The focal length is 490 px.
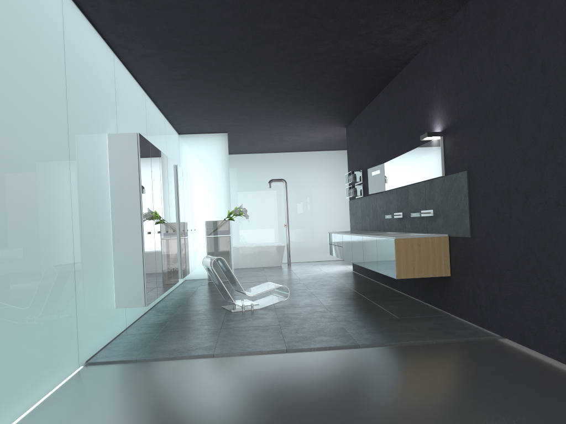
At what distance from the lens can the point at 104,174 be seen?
19.7 ft

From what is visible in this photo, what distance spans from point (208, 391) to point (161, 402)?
0.39m

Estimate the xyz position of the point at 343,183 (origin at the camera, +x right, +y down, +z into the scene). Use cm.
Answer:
(208, -136, 1682)

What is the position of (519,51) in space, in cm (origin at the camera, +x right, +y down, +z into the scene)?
(225, -163, 466)

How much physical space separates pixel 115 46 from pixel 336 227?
11335 mm

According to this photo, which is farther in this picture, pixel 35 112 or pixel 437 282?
pixel 437 282

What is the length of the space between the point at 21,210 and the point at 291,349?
2.89 meters

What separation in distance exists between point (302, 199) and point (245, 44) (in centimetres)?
1027

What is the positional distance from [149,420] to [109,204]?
3391 millimetres

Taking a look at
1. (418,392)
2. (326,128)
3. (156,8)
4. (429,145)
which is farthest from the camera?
(326,128)

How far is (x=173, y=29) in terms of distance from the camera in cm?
604

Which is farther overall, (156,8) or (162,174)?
(162,174)

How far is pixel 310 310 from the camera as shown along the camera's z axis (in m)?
7.40

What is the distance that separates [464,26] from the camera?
19.0 feet

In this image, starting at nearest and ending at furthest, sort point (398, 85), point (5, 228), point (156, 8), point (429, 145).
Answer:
point (5, 228)
point (156, 8)
point (429, 145)
point (398, 85)

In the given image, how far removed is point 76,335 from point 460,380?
357 centimetres

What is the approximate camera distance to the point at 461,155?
603 centimetres

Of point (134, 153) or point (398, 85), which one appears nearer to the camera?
point (134, 153)

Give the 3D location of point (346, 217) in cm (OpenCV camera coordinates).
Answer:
(219, -17, 1681)

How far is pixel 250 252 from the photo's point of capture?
15406 mm

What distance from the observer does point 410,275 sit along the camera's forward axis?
647 centimetres

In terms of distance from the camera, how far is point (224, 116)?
1088 centimetres

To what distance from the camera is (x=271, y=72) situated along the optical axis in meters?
7.90
